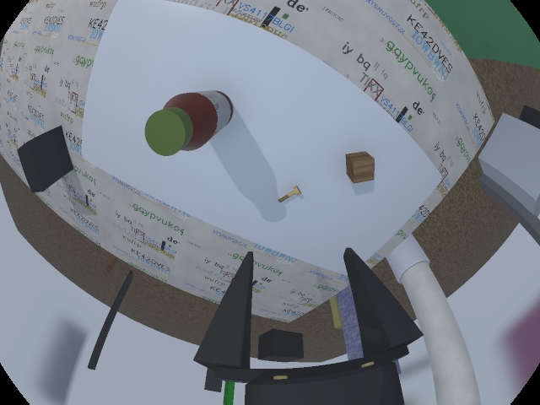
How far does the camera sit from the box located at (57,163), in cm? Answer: That's 18.8 centimetres.
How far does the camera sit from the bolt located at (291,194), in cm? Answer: That's 24.5 centimetres.
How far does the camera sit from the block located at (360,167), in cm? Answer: That's 20.2 centimetres.
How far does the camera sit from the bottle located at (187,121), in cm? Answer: That's 10.6 centimetres.
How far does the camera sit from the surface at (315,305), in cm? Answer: That's 43.1 centimetres.
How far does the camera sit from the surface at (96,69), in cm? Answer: That's 14.7 centimetres.
